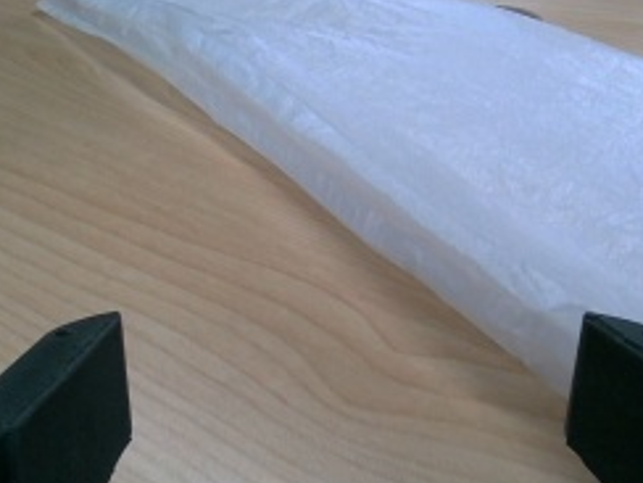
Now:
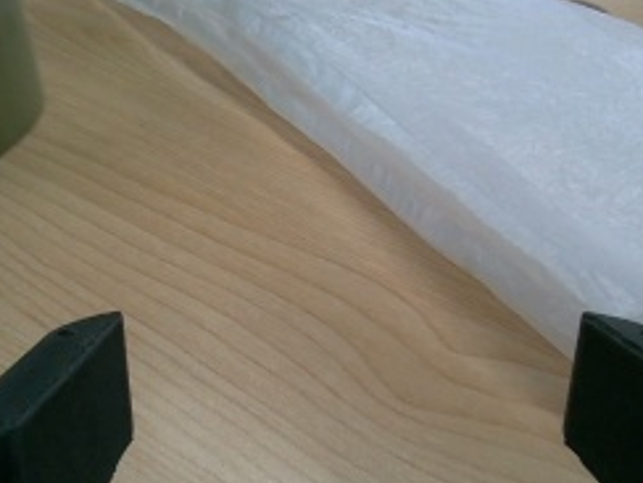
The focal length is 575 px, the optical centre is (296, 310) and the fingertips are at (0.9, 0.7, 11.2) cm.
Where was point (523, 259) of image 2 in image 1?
[459, 258]
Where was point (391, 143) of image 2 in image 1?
[330, 150]
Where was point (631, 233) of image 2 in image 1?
[565, 227]
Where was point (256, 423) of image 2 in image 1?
[205, 434]
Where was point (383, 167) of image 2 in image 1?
[325, 174]
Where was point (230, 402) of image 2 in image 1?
[178, 415]
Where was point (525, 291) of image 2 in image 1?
[464, 289]
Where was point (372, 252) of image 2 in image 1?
[316, 258]
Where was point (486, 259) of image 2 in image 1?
[425, 260]
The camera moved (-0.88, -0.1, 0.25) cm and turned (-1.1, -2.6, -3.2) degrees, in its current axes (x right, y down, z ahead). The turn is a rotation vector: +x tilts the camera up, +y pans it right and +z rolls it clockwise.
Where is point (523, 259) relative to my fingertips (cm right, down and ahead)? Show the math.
Same point in image 1: (459, 258)
Lens distortion: small
Corrected for the turn = (459, 258) rotated by (1.1, 2.6, 3.2) degrees = (491, 256)
Shift in x = 491 - 523 = -32 px
Pixels from centre = 491 - 296 = 195 px
Depth = (focal length · move right - pixels from centre · move ahead) / shift = (575 · (-0.88) - 195 · 0.25) / (-32) = (-506 - 48.75) / (-32) = -554.75 / (-32) = 17.3 cm
Right of the camera = (x - centre x) · depth / focal length = (523 - 296) · 17.3 / 575 = 6.8 cm
Down from the camera = (y - centre y) · depth / focal length = (259 - 310) · 17.3 / 575 = -1.5 cm
Offset = (right, down, depth) - fingertips = (6.8, -1.5, 17.3) - (0.9, 0.7, 11.2) = (5.9, -2.2, 6.1) cm
If I closed now, would that point be between the fingertips? no
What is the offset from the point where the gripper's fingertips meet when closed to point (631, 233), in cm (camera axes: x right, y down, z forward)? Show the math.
Same point in image 1: (565, 227)
Lens distortion: small
Corrected for the turn = (565, 227) rotated by (1.1, 2.6, 3.2) degrees = (603, 230)
Shift in x = 603 - 631 = -28 px
Pixels from centre = 603 - 296 = 307 px
Depth = (focal length · move right - pixels from centre · move ahead) / shift = (575 · (-0.88) - 307 · 0.25) / (-28) = (-506 - 76.75) / (-28) = -582.75 / (-28) = 20.8 cm
Right of the camera = (x - centre x) · depth / focal length = (631 - 296) · 20.8 / 575 = 12.1 cm
Down from the camera = (y - centre y) · depth / focal length = (233 - 310) · 20.8 / 575 = -2.8 cm
Offset = (right, down, depth) - fingertips = (12.1, -2.8, 20.8) - (0.9, 0.7, 11.2) = (11.2, -3.5, 9.6) cm
If I closed now, would that point be between the fingertips? no
